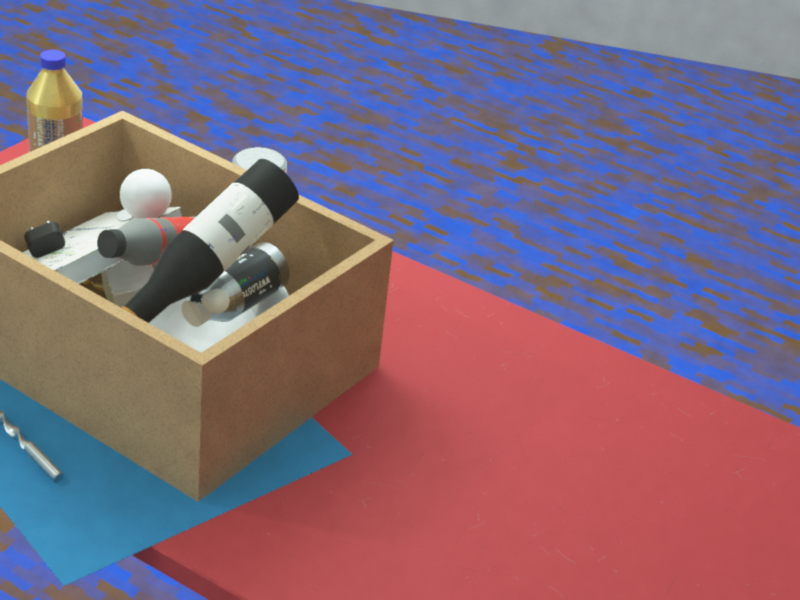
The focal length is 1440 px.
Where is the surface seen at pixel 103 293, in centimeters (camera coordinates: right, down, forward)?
(-34.7, -0.8, 168.5)

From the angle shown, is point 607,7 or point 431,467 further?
point 607,7

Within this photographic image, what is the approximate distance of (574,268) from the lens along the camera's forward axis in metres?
3.566

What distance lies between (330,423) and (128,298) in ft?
0.893

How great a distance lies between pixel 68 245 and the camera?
1595mm

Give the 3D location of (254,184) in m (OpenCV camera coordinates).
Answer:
(-0.149, -0.118, 1.474)

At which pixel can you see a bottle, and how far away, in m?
[243, 284], 1.509 m

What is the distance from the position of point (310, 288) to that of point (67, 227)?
396 millimetres

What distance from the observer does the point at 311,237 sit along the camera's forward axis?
1585mm

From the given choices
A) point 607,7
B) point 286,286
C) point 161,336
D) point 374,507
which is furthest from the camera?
point 607,7

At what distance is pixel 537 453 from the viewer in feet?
5.026

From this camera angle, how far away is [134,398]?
1.409 metres

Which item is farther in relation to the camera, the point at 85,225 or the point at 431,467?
the point at 85,225

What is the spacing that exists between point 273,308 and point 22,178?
1.234ft

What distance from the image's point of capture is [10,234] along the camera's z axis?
5.295 ft

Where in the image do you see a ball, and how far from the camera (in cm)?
(145, 194), 157.8 cm

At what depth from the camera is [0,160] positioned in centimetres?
191.5

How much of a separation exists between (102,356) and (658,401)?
62.6 centimetres

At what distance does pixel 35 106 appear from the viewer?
5.895 ft
